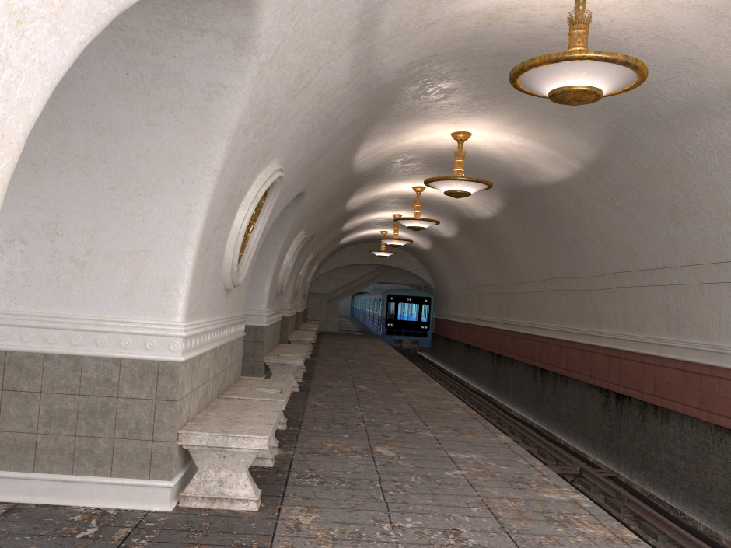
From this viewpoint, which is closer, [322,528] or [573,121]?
[322,528]

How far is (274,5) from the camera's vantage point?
11.4 ft

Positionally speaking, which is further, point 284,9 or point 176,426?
point 176,426

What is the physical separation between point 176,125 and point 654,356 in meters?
7.96

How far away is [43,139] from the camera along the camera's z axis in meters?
4.27

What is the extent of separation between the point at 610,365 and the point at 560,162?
3.55 metres

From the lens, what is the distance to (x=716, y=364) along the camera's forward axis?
8215 millimetres

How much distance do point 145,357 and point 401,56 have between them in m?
3.48

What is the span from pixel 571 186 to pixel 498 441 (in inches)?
180

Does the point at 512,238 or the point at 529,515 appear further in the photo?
the point at 512,238

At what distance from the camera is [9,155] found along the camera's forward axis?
1851 millimetres

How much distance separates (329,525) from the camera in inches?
175

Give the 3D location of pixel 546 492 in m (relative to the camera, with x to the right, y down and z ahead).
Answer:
(1.47, 1.78, 5.67)

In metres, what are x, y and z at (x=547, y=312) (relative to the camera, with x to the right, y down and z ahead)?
(3.84, 0.80, 14.67)

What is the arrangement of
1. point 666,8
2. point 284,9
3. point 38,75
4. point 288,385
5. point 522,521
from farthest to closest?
1. point 288,385
2. point 666,8
3. point 522,521
4. point 284,9
5. point 38,75

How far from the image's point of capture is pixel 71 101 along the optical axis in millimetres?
4093

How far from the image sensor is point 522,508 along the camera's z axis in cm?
515

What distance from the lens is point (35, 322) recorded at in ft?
14.7

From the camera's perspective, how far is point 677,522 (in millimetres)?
8506

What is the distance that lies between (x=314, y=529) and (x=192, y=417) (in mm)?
1335

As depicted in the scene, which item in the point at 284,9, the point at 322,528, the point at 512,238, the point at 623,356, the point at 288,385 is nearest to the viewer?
the point at 284,9

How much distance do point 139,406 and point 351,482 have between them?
1892 millimetres

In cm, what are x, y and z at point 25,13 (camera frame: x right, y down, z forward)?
(-85, -65, 170)
